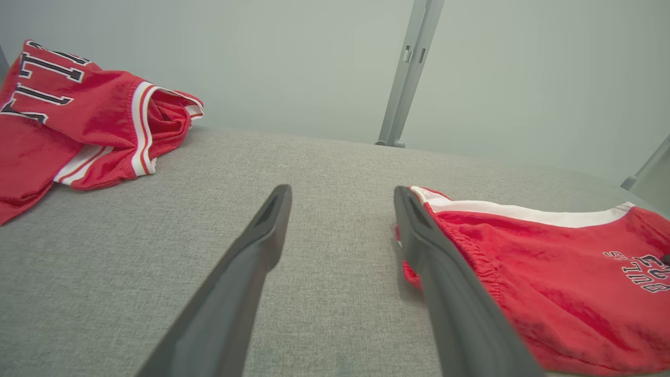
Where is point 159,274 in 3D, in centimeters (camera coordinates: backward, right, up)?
(-18.3, -12.8, -7.0)

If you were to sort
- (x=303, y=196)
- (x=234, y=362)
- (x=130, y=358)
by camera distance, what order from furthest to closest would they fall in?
(x=303, y=196) > (x=130, y=358) > (x=234, y=362)

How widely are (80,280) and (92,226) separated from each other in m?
0.054

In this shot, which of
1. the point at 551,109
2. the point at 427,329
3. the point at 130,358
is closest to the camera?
the point at 130,358

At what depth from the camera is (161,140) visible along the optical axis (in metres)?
0.308

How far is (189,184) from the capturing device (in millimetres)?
267

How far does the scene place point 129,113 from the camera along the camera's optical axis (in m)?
0.277

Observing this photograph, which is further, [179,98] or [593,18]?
[593,18]

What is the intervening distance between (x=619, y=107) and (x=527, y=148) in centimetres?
30.2

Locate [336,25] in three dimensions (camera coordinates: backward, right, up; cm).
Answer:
(-59.5, 0.3, 36.3)

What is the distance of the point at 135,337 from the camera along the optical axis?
0.151m

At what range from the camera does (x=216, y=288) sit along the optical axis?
61 millimetres

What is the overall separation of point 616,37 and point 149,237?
43.74 inches

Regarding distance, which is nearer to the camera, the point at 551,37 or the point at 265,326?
the point at 265,326

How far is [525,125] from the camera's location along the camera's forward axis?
2.581ft

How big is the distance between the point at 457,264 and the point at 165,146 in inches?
13.79

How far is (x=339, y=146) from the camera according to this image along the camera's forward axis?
1.351 ft

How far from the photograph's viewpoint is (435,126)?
0.775 meters

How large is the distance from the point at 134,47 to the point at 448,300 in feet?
2.632

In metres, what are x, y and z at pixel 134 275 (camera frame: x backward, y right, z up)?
(-0.180, -0.146, -0.069)

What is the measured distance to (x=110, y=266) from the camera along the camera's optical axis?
183mm

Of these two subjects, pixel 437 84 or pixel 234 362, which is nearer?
pixel 234 362

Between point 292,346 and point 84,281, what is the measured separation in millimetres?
154
